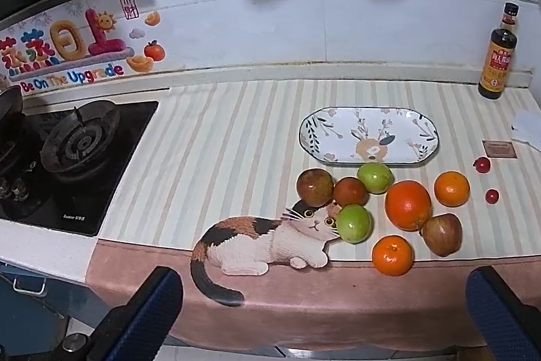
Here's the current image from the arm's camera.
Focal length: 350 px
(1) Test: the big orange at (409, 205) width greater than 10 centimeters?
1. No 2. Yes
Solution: 1
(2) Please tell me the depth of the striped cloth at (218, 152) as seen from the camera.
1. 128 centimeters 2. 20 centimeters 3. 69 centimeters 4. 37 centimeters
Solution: 3
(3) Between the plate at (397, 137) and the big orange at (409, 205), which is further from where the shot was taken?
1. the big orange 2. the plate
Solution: 2
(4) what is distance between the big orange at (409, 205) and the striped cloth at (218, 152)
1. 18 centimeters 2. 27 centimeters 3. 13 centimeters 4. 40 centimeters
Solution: 4
